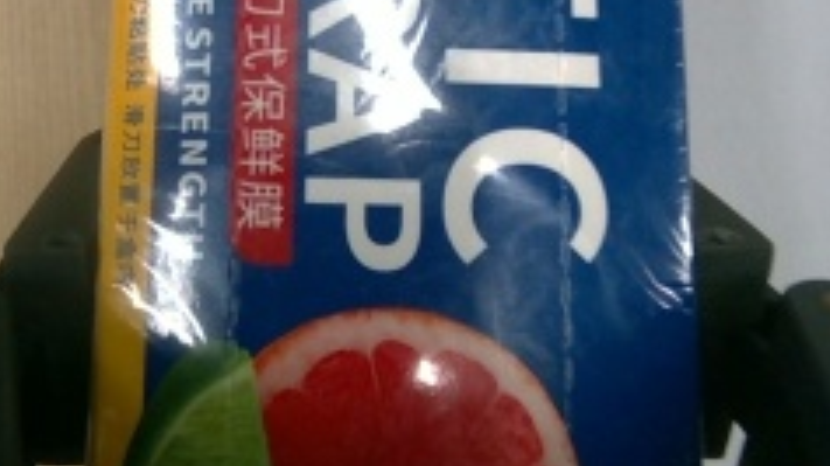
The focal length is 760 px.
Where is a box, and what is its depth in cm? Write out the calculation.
Location: (397, 352)
Edges: (106, 150), (684, 150)
Size in pixels = 684 − 106 = 578 px
Actual size ≈ 5.4 cm
Distance = focal length × actual size / size in pixels = 760 × 5.4 / 578 = 7.1 cm
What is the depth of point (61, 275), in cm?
7.4
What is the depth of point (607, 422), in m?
0.068
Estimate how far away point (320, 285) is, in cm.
6.8
